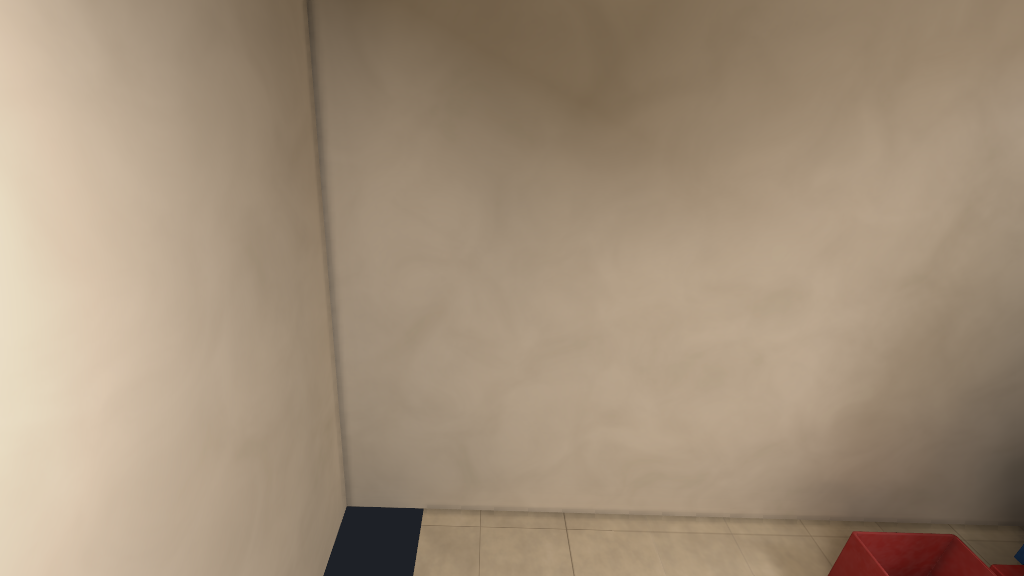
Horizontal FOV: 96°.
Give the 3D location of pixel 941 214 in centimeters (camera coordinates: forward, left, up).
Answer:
(187.1, -174.1, 29.8)

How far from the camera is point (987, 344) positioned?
2149 millimetres

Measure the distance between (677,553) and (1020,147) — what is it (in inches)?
88.98

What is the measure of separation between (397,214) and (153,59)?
0.981 m

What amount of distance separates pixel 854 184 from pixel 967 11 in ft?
2.038

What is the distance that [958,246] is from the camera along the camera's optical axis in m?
1.934

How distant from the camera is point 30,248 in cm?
62.5

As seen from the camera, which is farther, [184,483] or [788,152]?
[788,152]

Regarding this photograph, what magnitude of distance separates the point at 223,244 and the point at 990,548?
393.0cm

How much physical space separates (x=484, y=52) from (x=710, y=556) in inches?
100.14

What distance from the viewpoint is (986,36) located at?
1603mm

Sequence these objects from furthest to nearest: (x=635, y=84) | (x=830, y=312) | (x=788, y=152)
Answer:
(x=830, y=312) > (x=788, y=152) > (x=635, y=84)

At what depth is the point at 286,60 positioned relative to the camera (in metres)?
1.364

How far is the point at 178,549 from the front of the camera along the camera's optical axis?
3.272 ft

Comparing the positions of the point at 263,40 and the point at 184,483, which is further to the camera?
the point at 263,40

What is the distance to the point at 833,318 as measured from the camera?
2.056m

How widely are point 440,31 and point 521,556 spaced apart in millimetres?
2291

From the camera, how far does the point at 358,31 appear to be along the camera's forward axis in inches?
59.86

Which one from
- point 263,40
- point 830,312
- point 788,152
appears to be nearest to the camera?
point 263,40

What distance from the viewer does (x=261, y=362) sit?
4.367 ft

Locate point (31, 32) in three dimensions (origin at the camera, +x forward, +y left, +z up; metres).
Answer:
(0.607, 0.632, 0.336)

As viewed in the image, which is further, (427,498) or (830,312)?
(427,498)

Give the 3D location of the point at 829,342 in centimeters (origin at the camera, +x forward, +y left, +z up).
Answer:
(210.9, -145.1, -24.9)
